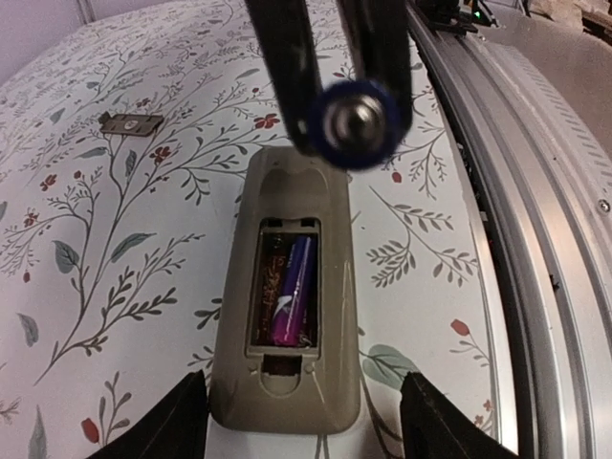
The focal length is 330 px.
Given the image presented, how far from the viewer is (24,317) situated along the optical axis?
0.403 feet

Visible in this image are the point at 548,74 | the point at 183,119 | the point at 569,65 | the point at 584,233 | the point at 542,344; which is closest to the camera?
the point at 542,344

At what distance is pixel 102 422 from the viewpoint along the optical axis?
0.316ft

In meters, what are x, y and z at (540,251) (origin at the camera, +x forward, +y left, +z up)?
(0.136, -0.121, -0.014)

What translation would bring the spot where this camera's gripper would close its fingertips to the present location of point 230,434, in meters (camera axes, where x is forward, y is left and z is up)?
(0.003, 0.026, -0.022)

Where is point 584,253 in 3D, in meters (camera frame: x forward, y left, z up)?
(0.134, -0.156, -0.016)

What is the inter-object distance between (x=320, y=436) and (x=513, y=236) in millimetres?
137

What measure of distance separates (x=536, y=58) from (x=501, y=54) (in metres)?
0.068

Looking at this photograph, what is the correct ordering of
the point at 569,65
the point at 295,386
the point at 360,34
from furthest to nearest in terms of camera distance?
1. the point at 569,65
2. the point at 295,386
3. the point at 360,34

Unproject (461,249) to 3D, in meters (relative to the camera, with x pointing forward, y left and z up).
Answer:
(0.141, -0.074, -0.011)

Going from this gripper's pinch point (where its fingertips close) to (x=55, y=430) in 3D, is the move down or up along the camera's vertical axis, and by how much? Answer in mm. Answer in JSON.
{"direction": "down", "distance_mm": 35}

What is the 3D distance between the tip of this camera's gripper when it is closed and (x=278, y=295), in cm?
3.4

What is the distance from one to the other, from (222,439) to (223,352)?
0.114 feet

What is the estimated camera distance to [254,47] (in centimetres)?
30.2

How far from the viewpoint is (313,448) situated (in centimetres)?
9.4

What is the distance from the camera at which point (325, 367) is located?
0.093 m

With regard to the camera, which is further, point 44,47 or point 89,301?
point 44,47

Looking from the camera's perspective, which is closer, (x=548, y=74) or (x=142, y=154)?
(x=142, y=154)

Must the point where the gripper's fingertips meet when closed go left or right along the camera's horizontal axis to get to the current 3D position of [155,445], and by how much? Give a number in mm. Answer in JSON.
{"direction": "left", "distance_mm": 33}

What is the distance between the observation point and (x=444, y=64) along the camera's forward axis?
0.884ft

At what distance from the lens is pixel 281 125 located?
0.205m

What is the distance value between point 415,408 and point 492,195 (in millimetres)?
142

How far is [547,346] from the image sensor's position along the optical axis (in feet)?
0.356

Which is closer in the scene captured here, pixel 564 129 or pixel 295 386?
pixel 295 386

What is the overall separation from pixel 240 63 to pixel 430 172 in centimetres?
20.6

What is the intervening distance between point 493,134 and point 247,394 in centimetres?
22.4

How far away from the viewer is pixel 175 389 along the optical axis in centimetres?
7.9
